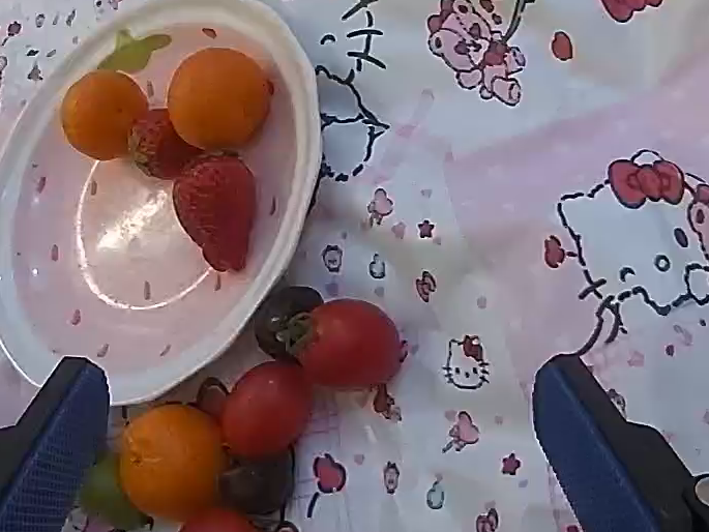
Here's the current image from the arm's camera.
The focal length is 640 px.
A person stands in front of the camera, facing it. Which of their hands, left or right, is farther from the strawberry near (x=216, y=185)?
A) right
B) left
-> B
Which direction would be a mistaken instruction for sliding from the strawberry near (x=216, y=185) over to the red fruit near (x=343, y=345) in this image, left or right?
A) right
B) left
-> B
